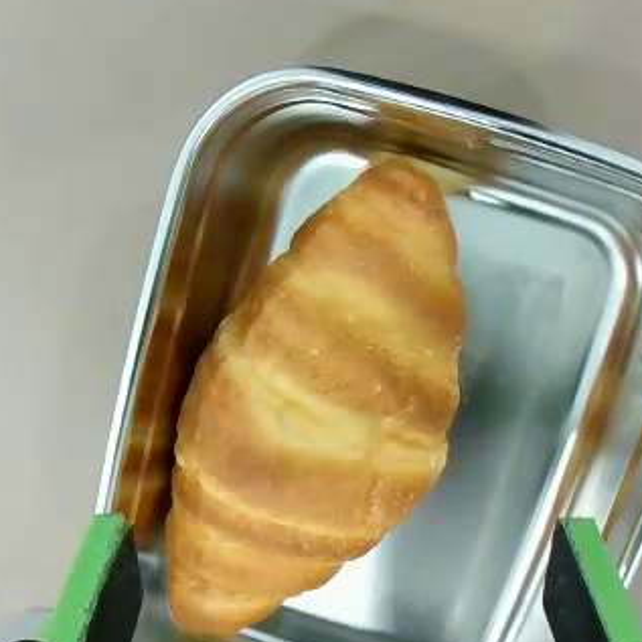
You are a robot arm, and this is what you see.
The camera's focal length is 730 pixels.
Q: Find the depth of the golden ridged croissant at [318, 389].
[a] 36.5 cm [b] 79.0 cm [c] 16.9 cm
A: c
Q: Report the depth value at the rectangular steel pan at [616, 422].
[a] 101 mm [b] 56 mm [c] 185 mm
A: c
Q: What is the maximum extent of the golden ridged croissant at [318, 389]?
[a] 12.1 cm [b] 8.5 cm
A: a
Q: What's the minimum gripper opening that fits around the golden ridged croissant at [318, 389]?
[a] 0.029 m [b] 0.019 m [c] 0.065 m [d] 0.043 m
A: c
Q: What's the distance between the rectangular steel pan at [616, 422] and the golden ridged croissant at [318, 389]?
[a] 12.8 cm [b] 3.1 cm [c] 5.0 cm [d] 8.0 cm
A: d
